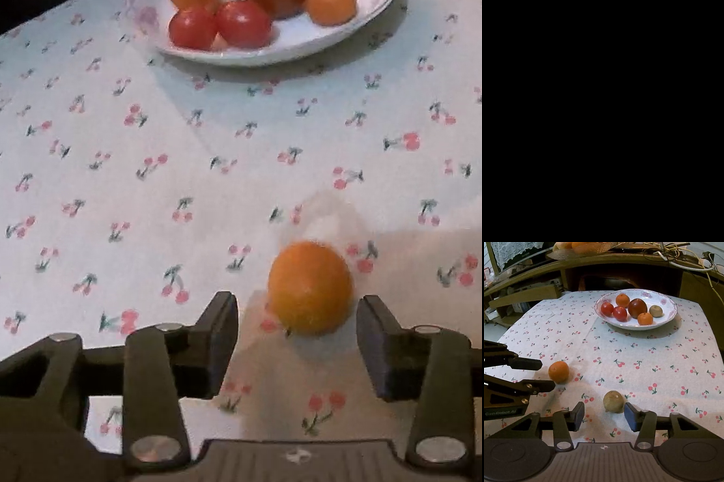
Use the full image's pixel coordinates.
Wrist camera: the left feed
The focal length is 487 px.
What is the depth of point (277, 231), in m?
0.213
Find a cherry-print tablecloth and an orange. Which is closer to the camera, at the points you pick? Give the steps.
Cherry-print tablecloth: at (97, 157), depth ≈ 25.3 cm
Orange: at (311, 289), depth ≈ 15.9 cm
Comparison: 15.9 < 25.3
Closer: orange
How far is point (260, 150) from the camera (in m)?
0.244
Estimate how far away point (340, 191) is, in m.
0.222
